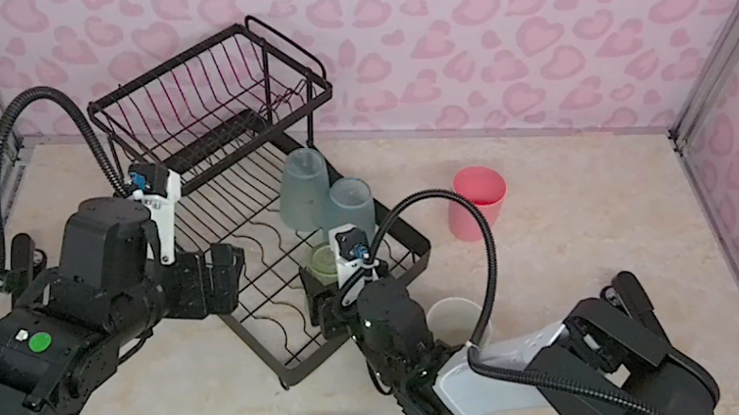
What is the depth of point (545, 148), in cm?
121.8
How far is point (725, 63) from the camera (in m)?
1.122
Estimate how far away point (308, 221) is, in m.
1.089
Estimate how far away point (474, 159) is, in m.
1.200
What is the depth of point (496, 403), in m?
0.666
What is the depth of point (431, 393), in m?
0.725
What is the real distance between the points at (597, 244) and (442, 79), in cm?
36.2
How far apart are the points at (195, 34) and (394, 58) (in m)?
0.319
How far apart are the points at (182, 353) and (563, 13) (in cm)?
76.0
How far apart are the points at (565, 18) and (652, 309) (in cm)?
45.4
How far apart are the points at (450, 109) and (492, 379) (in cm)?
66.7
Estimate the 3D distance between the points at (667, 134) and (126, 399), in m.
1.010
